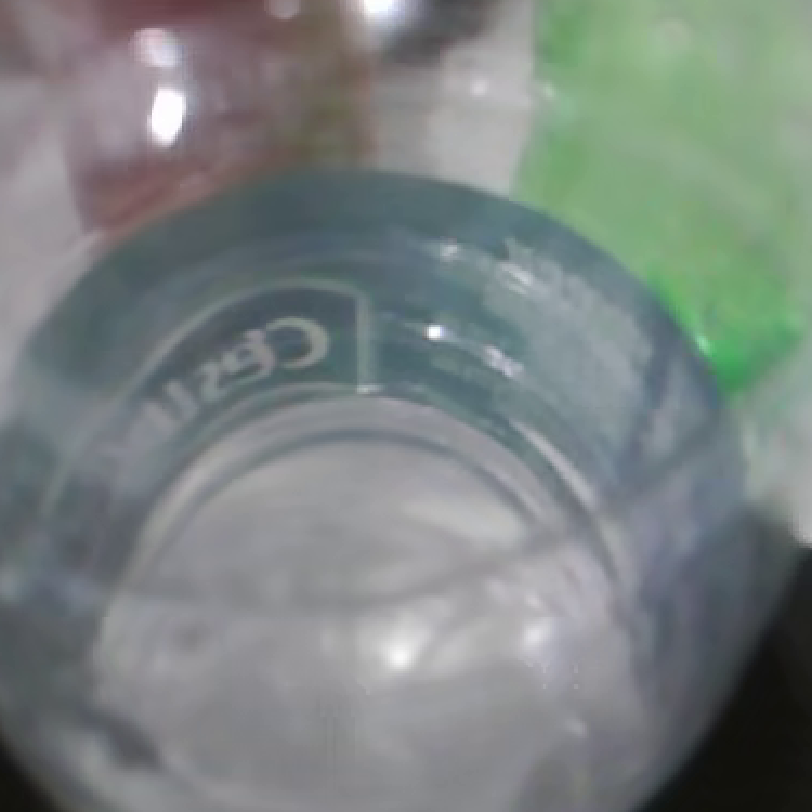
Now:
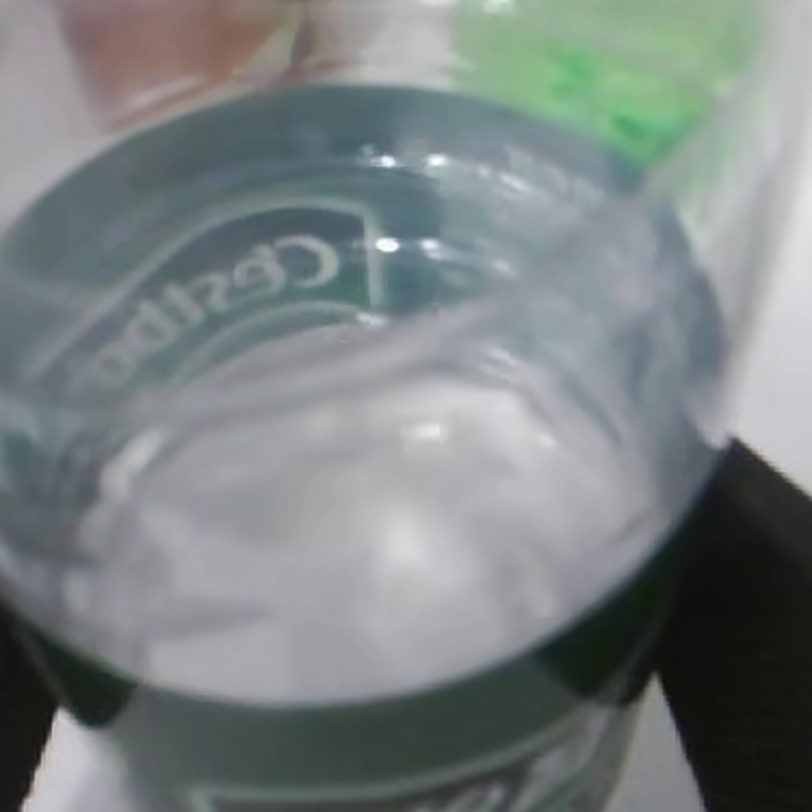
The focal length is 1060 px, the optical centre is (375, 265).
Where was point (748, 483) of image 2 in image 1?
on the gripper
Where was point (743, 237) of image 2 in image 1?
[799, 463]
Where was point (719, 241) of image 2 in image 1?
[772, 466]
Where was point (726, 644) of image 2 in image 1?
on the gripper
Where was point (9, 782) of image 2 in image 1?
on the gripper
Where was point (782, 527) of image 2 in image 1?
on the gripper
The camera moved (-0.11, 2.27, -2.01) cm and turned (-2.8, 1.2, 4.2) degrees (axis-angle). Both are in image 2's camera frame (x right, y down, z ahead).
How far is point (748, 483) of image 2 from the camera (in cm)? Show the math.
Same point in image 1: it moves with the camera, so can't triangulate
Estimated depth ≈ 9.7 cm
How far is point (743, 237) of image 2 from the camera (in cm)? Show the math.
Same point in image 1: (799, 463)
Lens distortion: small
With the camera's turn undone = (799, 463) rotated by (2.8, -1.2, -4.2) degrees = (782, 378)
Disparity in y = 378 − 237 = 141 px
Pixels from centre = 378 − 265 = 113 px
Depth = (focal length × move down − pixels from centre × move ahead) / disparity = (1060 × 2.27 − 113 × (-2.01)) / 141 = (2406.2 − (-227.13)) / 141 = 2633.33 / 141 = 18.7 cm
